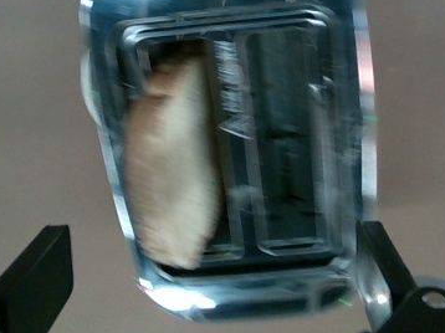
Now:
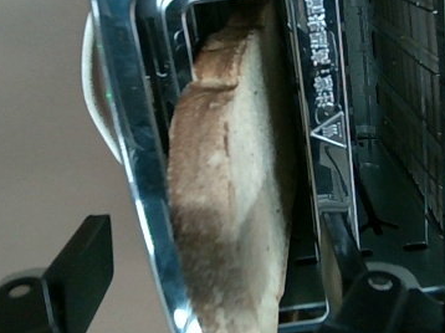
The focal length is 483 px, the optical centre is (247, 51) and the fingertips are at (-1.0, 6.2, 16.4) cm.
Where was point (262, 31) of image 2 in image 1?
[195, 62]
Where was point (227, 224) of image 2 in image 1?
[157, 177]
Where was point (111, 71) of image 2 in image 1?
[97, 82]
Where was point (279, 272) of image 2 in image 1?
[205, 220]
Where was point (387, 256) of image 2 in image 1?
[290, 218]
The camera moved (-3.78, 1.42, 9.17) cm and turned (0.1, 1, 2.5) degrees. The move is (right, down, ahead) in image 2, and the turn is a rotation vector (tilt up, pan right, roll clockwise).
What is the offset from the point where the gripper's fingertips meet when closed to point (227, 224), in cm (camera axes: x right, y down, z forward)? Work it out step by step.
Match in image 1: (157, 177)
Lens distortion: small
Without the rotation = (157, 177) rotated by (-0.1, -1, -2.5) degrees = (154, 182)
Disparity in x = 154 - 227 = -73 px
Pixels from centre = 154 - 247 = -93 px
Depth = (focal length × move right - pixels from centre × move ahead) / disparity = (483 × (-3.78) - (-93) × 9.17) / (-73) = (-1825.74 - (-852.81)) / (-73) = -972.93 / (-73) = 13.3 cm
Right of the camera = (x - centre x) × depth / focal length = (227 - 247) × 13.3 / 483 = -0.6 cm
Down from the camera = (y - centre y) × depth / focal length = (224 - 51) × 13.3 / 483 = 4.8 cm
From the fingertips = (right, down, depth) - fingertips = (-0.6, 4.8, 13.3) - (-1.0, 6.2, 16.4) = (0.4, -1.4, -3.1) cm
Between the fingers? maybe
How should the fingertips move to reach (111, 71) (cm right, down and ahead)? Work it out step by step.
Match in image 1: (97, 82)
Lens distortion: small
Without the rotation = (97, 82) rotated by (-0.1, -1, -2.5) degrees = (89, 90)
Disparity in x = 89 - 111 = -22 px
Pixels from centre = 89 - 247 = -158 px
Depth = (focal length × move right - pixels from centre × move ahead) / disparity = (483 × (-3.78) - (-158) × 9.17) / (-22) = (-1825.74 - (-1448.86)) / (-22) = -376.88 / (-22) = 17.1 cm
Right of the camera = (x - centre x) × depth / focal length = (111 - 247) × 17.1 / 483 = -4.8 cm
Down from the camera = (y - centre y) × depth / focal length = (71 - 51) × 17.1 / 483 = 0.7 cm
From the fingertips = (right, down, depth) - fingertips = (-4.8, 0.7, 17.1) - (-1.0, 6.2, 16.4) = (-3.8, -5.5, 0.7) cm
Between the fingers? no
